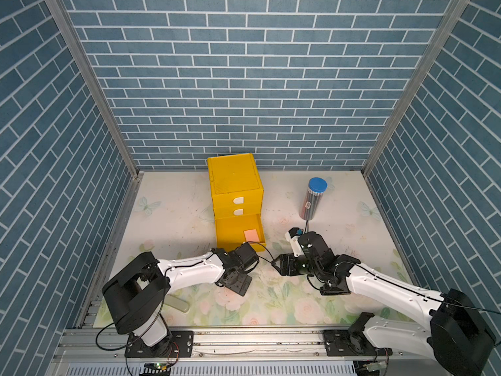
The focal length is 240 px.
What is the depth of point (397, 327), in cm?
58.2
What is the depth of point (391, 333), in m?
0.57
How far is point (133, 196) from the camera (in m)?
1.16
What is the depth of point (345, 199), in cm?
113.1
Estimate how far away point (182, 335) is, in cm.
76.6
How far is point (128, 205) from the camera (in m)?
1.14
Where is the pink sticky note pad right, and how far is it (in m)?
(252, 235), 0.984 m
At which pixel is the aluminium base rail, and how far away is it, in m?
(294, 356), 0.743 m
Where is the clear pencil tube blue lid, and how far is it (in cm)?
(317, 185), 91.9 cm
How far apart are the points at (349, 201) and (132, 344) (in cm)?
100.6
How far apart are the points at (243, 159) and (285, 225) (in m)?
0.33
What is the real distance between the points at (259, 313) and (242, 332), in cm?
8.0
